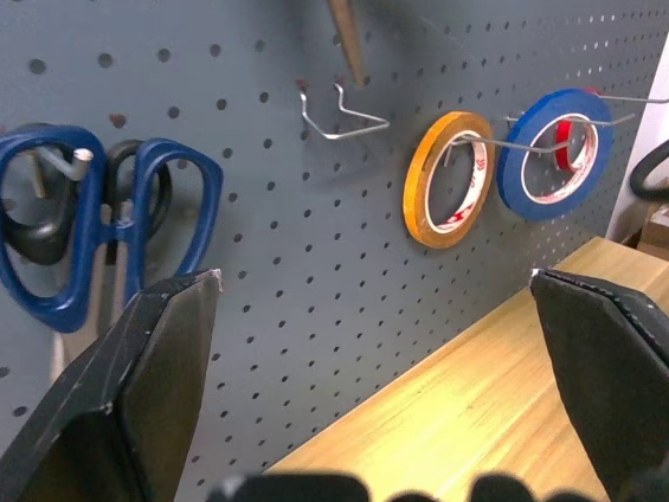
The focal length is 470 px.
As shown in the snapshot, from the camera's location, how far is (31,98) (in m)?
0.175

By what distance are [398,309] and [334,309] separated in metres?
0.071

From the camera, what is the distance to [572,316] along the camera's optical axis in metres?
0.090

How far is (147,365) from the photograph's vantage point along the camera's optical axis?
6.8 cm

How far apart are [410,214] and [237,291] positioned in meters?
0.129

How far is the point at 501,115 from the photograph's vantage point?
1.210 ft

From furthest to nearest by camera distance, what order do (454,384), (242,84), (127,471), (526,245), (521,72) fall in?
1. (526,245)
2. (454,384)
3. (521,72)
4. (242,84)
5. (127,471)

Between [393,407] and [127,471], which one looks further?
[393,407]

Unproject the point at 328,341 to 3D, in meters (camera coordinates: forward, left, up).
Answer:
(0.344, 0.004, -0.066)

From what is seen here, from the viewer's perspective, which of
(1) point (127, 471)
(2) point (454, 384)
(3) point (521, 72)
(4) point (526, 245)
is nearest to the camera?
(1) point (127, 471)

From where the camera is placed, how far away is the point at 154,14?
0.191 metres

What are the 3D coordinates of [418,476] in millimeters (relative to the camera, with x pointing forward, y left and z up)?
(348, -63, -168)

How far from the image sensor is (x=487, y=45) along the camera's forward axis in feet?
1.073

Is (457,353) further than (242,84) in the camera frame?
Yes

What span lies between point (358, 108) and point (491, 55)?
0.427 feet

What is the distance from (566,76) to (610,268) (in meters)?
0.279

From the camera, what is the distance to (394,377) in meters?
0.422

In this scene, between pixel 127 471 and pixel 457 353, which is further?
pixel 457 353

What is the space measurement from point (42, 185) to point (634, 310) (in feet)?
0.658

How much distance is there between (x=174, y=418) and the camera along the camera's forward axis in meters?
0.078

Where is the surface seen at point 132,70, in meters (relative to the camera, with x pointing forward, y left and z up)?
(0.193, 0.085, 0.076)

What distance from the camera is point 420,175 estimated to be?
310 millimetres

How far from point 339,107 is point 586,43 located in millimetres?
293
